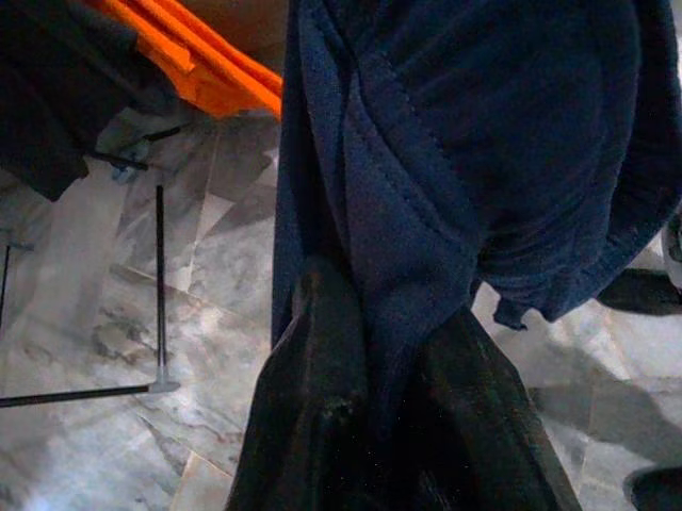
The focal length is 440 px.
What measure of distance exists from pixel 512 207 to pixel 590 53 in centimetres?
2.5

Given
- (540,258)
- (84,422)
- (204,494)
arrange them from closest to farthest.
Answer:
1. (540,258)
2. (204,494)
3. (84,422)

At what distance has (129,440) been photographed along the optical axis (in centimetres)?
97.9

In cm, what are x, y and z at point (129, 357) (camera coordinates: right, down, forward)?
(-51.9, 24.2, 103.7)

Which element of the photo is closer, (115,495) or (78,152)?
(78,152)

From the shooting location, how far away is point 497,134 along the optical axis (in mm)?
66

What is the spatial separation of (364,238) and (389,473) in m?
0.04

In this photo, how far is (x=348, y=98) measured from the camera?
0.07 m

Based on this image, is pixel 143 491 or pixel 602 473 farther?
pixel 143 491

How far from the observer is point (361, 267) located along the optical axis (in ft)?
0.24

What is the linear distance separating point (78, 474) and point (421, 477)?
4.096 feet

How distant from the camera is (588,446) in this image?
62.5cm

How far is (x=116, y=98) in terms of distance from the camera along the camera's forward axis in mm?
530

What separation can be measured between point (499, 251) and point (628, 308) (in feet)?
2.26

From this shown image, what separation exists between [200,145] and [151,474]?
2.550 ft

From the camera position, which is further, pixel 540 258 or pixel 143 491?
pixel 143 491

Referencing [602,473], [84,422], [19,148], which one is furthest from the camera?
[84,422]

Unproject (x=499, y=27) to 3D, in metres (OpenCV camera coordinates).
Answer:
(0.022, -0.032, 0.061)

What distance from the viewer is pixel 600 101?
67 millimetres

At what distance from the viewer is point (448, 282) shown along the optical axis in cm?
6.7

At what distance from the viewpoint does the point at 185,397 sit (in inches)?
37.09

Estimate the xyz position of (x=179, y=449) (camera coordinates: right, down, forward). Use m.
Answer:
(-0.353, 0.412, 0.920)

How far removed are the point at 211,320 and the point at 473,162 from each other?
3.147ft
